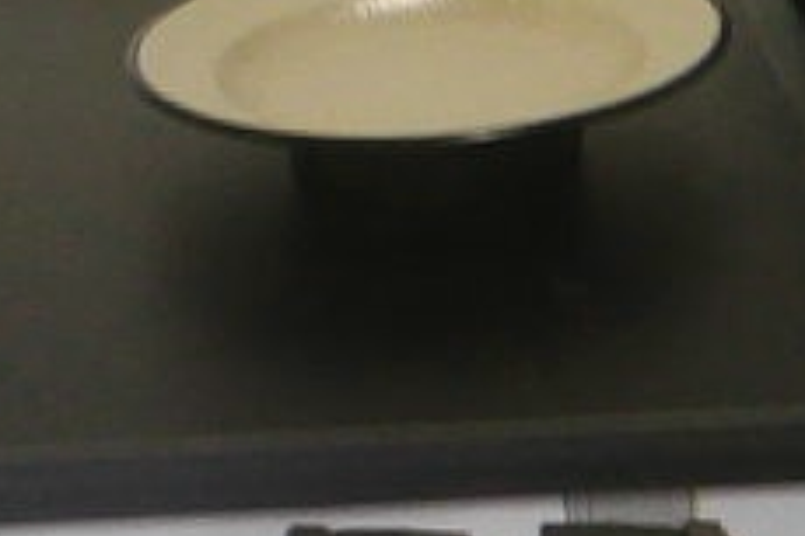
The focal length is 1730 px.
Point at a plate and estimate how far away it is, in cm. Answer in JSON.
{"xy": [446, 40], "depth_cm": 68.1}
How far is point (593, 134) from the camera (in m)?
0.680
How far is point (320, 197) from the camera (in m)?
0.633
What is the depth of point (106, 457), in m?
0.483
